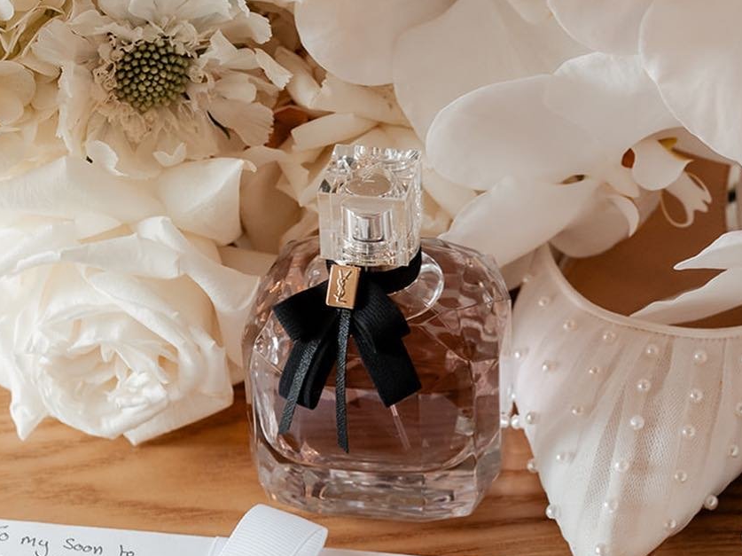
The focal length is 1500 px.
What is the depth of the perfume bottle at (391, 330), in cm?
60.4
